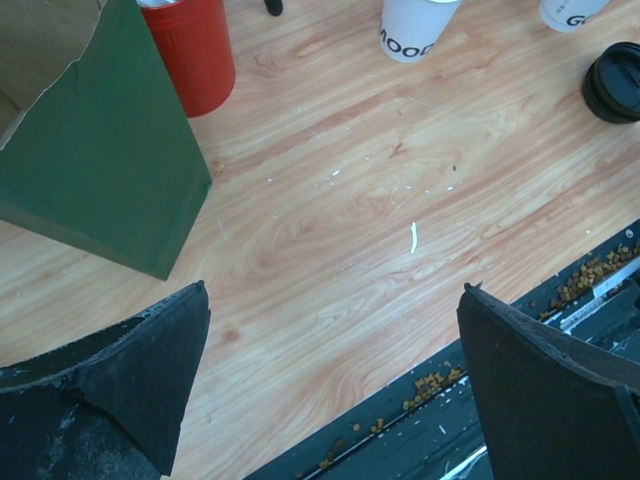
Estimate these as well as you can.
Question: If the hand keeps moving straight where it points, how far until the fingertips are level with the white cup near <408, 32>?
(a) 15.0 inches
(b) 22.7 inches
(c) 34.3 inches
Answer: (a) 15.0 inches

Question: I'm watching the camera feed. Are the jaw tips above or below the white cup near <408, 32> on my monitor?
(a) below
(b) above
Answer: (a) below

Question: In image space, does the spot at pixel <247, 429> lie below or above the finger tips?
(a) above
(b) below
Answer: (b) below

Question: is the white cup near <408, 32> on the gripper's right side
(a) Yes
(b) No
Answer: (a) Yes

